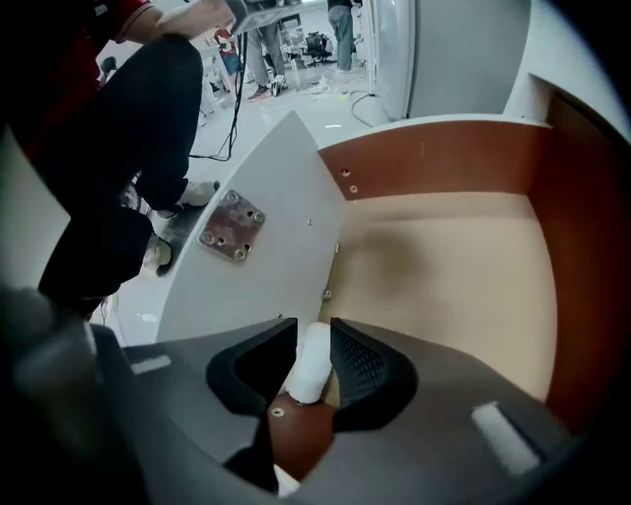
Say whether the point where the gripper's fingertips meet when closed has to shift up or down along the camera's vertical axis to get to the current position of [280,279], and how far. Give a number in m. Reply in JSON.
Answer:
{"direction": "up", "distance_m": 0.028}

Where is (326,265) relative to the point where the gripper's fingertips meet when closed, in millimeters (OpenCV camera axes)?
(20, -34, 69)

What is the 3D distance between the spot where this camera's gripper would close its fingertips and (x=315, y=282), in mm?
57

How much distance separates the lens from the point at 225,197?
8.5 cm

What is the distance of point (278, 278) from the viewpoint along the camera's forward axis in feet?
0.396

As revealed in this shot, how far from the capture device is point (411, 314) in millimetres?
126

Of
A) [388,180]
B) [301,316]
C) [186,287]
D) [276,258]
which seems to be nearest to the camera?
[186,287]

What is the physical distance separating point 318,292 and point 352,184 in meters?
0.142

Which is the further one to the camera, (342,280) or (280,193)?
(342,280)

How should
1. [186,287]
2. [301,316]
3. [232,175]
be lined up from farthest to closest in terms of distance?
1. [301,316]
2. [232,175]
3. [186,287]

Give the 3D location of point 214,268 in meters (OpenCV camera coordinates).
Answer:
(-0.062, 0.012, 0.081)

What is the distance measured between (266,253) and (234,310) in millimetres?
47

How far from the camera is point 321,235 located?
16.7cm

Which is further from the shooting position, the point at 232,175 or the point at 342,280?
the point at 342,280

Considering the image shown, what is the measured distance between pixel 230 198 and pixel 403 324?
18.2 centimetres

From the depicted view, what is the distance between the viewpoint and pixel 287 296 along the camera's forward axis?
12.8 centimetres

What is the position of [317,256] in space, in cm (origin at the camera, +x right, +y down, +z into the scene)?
(0.3, 0.8, 16.2)

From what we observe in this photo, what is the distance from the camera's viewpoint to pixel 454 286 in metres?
0.113

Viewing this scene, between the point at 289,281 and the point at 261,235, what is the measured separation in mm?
48

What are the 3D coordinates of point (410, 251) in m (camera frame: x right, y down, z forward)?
(0.103, 0.001, 0.147)

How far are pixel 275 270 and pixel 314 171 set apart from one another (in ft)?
0.373

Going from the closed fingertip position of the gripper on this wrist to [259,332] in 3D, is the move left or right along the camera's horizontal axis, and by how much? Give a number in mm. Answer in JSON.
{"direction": "left", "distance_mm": 24}

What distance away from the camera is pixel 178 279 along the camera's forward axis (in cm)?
6.5

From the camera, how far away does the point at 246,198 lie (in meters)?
0.098

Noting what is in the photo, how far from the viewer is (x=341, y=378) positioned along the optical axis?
0.082 metres

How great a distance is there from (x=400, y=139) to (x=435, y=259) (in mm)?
125

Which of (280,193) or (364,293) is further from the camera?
(364,293)
